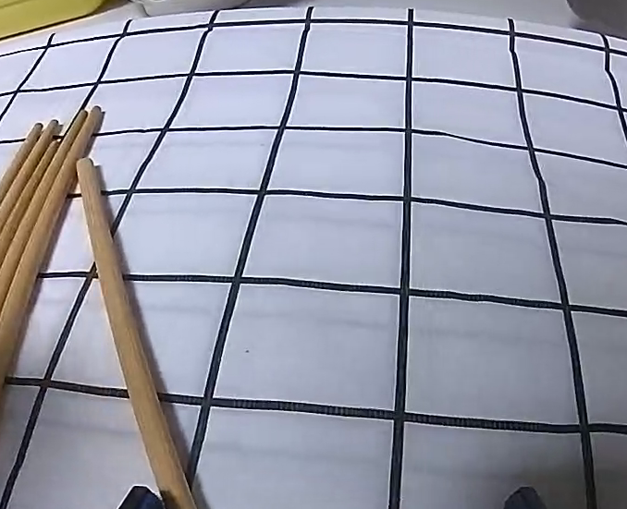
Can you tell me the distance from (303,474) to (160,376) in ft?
0.150

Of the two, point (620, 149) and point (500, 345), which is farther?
point (620, 149)

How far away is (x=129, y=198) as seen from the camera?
190 millimetres

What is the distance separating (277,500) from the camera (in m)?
0.115

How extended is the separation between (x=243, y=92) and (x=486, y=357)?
15.1 centimetres

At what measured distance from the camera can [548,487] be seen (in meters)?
0.114

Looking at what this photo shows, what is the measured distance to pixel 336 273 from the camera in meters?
0.161

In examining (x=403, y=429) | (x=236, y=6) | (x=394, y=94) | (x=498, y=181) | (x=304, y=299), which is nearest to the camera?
(x=403, y=429)

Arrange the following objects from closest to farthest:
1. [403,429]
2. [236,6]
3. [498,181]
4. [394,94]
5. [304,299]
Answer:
[403,429] < [304,299] < [498,181] < [394,94] < [236,6]

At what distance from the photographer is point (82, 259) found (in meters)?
0.171

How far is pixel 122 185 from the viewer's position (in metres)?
0.195

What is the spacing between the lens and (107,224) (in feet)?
0.590

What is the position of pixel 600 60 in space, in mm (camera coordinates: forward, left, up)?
(234, -132, 97)

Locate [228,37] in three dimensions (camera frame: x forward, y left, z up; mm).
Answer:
(254, 40, 104)

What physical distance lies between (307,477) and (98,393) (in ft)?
0.194

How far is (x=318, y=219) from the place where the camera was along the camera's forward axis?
17.7 centimetres

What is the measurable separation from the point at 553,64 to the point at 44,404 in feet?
0.789

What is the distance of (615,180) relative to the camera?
0.626ft

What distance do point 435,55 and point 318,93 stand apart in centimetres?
5.6

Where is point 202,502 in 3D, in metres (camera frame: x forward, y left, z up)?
(0.116, 0.025, -0.054)

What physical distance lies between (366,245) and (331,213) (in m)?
0.017

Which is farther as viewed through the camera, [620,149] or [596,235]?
[620,149]
